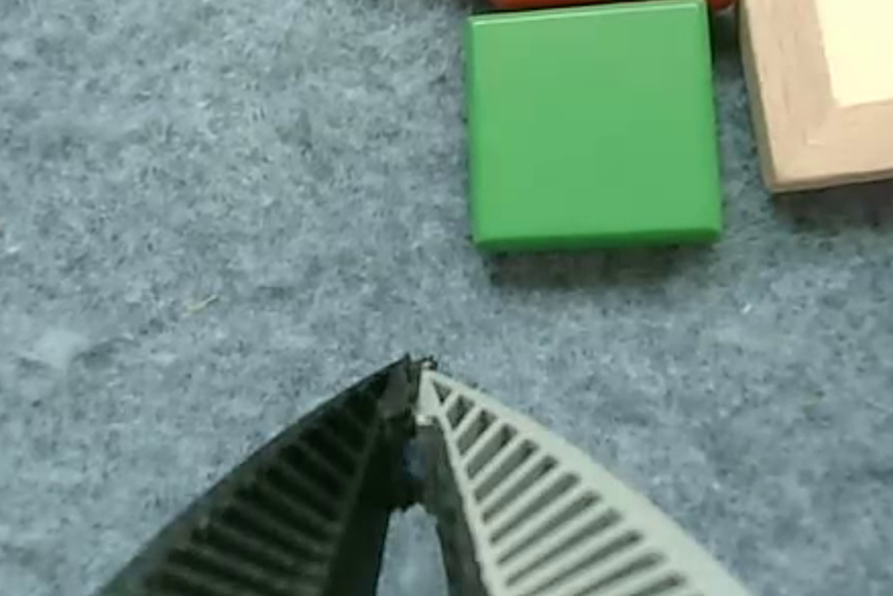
Query: At a 15 millimeters opening, is the green square narrow enough for the gripper fingers? True or false?
Result: False.
Query: Tell me: right or left, which way does the green square have to move to be centred across the width of the photo?
Result: left
